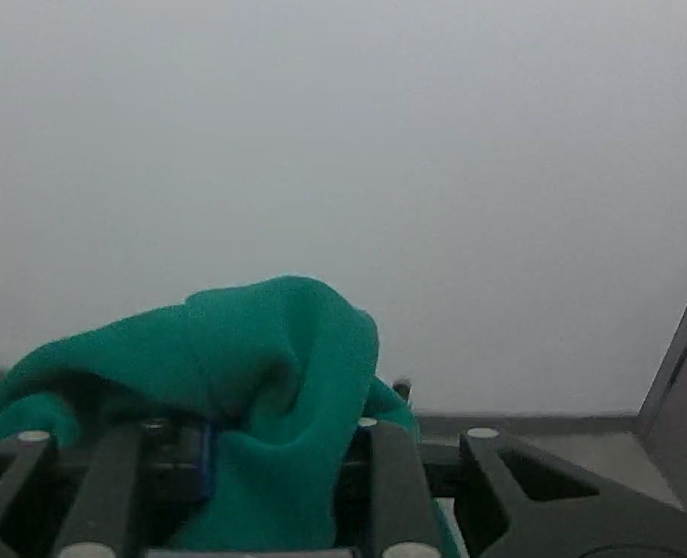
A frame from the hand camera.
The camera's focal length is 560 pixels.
| measured depth of pixel (400, 371) (mm) | 1277 |
| pixel (262, 205) ↔ pixel (662, 173) distance (mm) | 925 |
| pixel (492, 307) rearward offset from pixel (213, 19) (mm) | 281 |
| viewer distance to pixel (49, 298) (mm) | 1132 |
| pixel (662, 173) depth value (mm) | 1138 |
| pixel (262, 205) distance from lens (mm) | 1097 |
| pixel (559, 200) distance from lens (mm) | 1143 |
